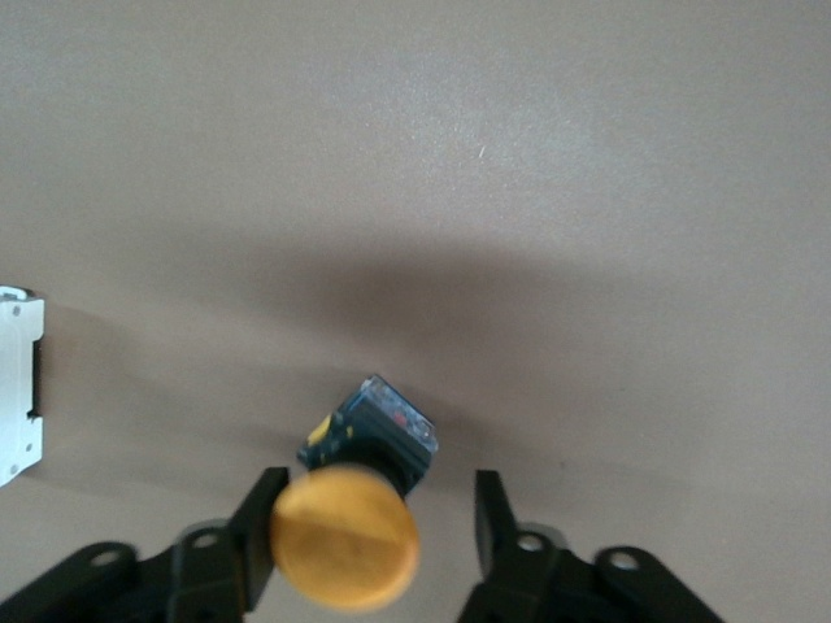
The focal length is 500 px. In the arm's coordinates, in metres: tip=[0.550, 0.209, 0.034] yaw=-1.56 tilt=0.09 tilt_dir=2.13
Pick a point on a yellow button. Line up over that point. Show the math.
Yellow button: at (344, 535)
Going straight down, the gripper lands at: (385, 496)
Error right in the image: about -0.005 m
Error up in the image: about 0.011 m (measured parallel to the ground, though from here the point appears below the landing spot)
Image right, in the arm's axes = (cos(yaw), sin(yaw)) = (cos(-1.56), sin(-1.56)) = (0.011, -1.000)
Image up, in the arm's axes = (-sin(yaw), cos(yaw)) = (1.000, 0.011)
Move = error right * image right + error up * image up = -0.005 * (0.011, -1.000) + 0.011 * (1.000, 0.011) = (0.011, 0.005) m
Target = tip + move = (0.550, 0.209) + (0.011, 0.005) = (0.561, 0.214) m
Length of the move = sqrt(0.011^2 + 0.005^2) = 0.012 m
Lined up before moving (within 0.02 m)? 0.012 < 0.02, so yes
